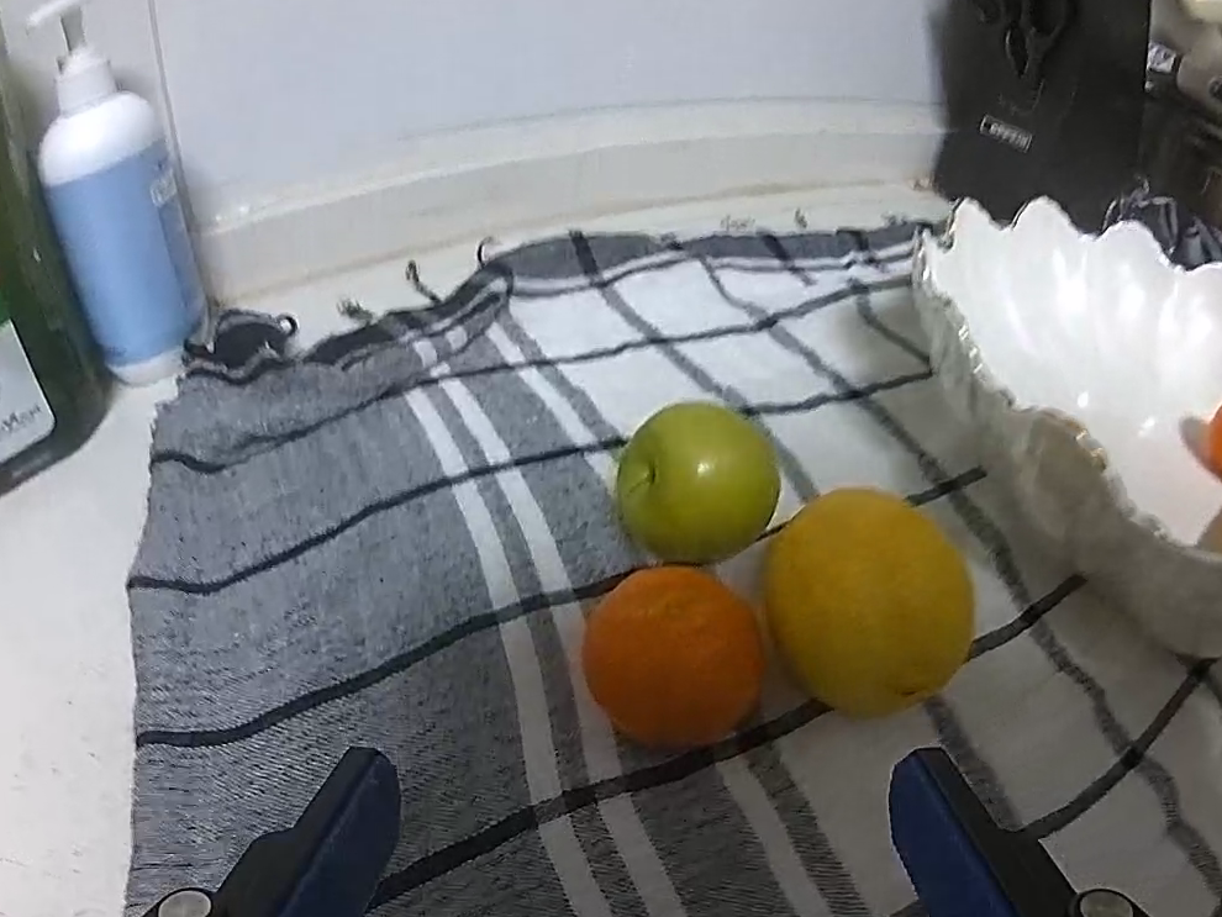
Is the lemon seen at <869, 600>'s center x pixel coordinate greater than the orange seen at <669, 644>'s?
yes
Which way would a fan aimed from the lemon seen at <869, 600> at the orange seen at <669, 644> push the air, right or left as seen by the camera?
left
